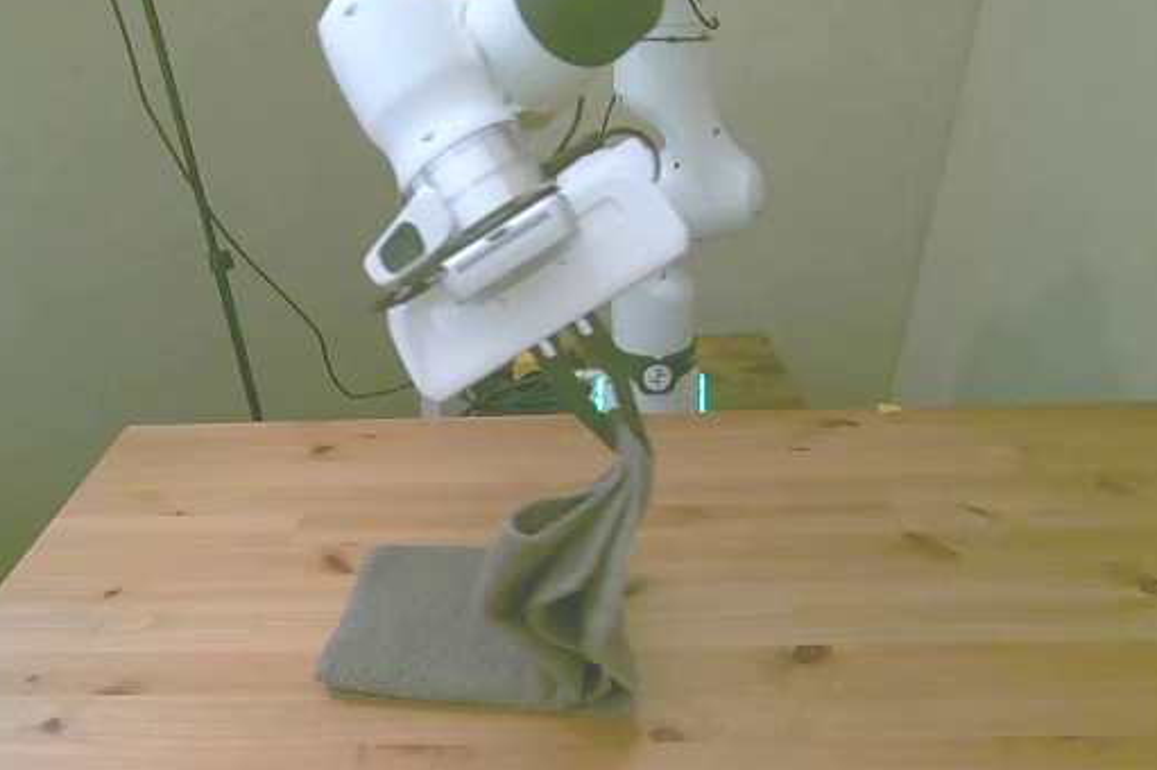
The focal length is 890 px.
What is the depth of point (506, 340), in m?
0.581
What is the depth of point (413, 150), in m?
0.546
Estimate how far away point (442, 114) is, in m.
0.539
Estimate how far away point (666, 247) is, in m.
0.560
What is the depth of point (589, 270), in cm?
56.6
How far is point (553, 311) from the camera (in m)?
0.574
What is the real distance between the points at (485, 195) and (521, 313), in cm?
7.7
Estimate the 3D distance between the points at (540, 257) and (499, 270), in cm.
2.8
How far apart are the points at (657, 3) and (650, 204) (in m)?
0.122
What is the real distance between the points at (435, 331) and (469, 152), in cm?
11.3
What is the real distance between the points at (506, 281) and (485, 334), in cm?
3.6
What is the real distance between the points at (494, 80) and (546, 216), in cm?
10.3
